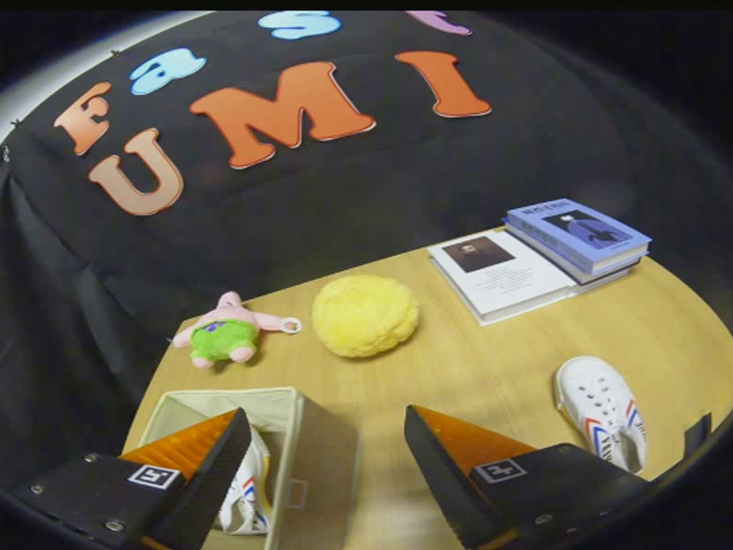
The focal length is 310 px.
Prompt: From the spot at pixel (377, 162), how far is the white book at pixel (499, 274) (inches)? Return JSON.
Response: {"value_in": 15.8}

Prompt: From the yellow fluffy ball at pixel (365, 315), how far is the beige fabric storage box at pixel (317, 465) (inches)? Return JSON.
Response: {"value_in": 8.9}

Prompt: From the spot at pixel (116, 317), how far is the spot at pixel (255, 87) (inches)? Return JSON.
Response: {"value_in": 37.3}

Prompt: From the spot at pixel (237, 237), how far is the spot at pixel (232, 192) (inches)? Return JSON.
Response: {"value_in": 5.6}

